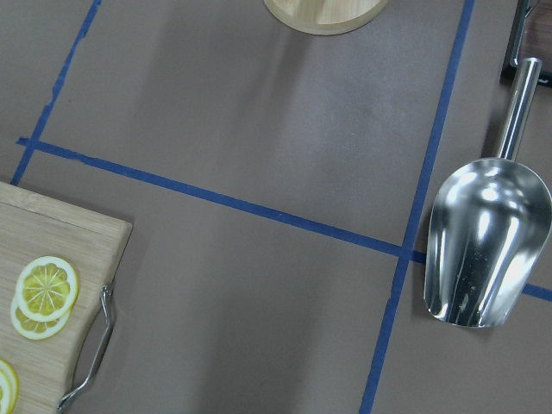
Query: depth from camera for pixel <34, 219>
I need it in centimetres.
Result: About 38.9 cm
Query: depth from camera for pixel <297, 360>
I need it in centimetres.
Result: About 36.2 cm
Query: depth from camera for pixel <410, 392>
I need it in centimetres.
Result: About 35.0 cm
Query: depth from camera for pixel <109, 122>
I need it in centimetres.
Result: About 42.3 cm
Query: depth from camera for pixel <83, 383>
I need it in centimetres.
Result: About 36.5 cm
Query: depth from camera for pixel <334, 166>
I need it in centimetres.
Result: About 39.6 cm
